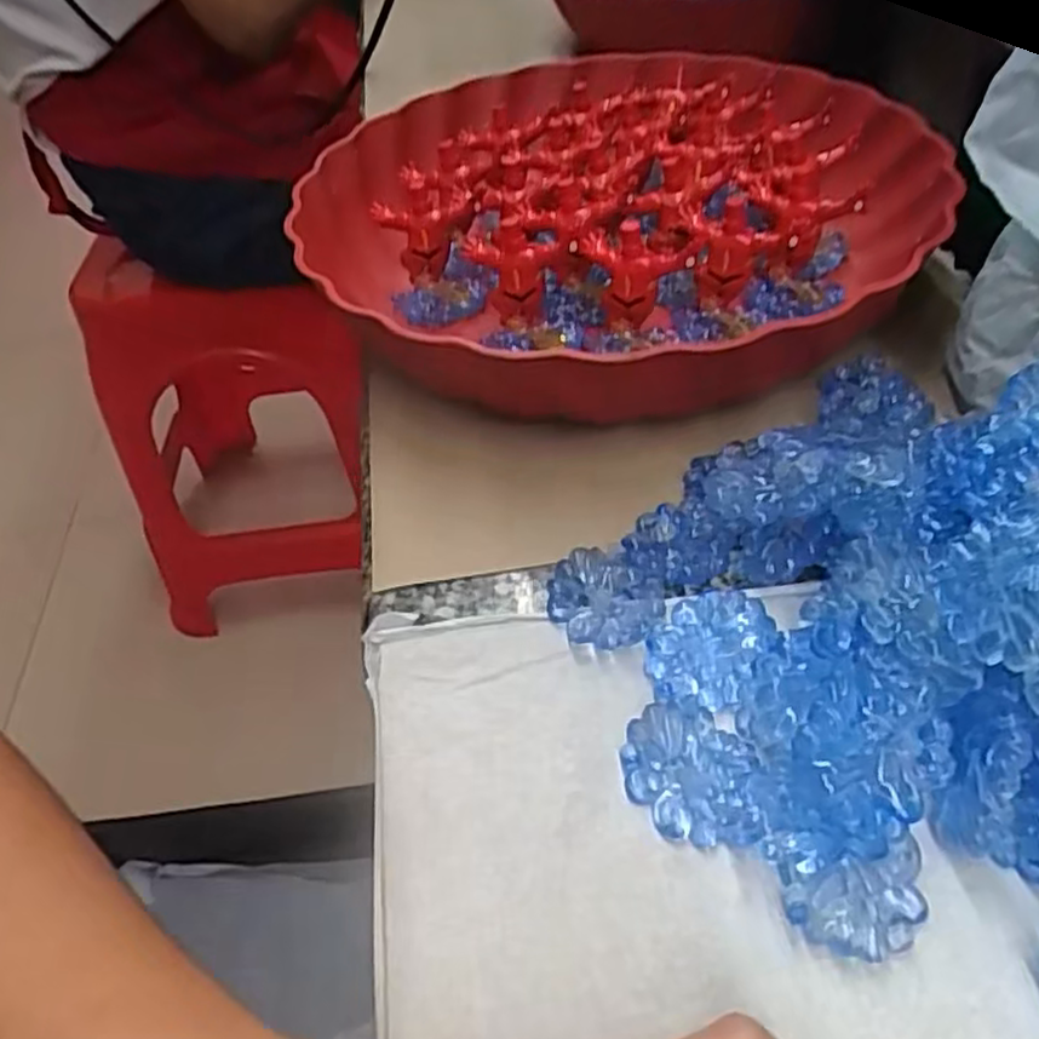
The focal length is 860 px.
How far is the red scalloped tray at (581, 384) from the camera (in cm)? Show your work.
Edge pixels: (285, 229), (949, 229)
True span ≈ 27.2 cm
Span in pixels = 949 − 285 = 664 px
Distance = focal length × true span / span in pixels = 860 × 27.2 / 664 = 35.2 cm
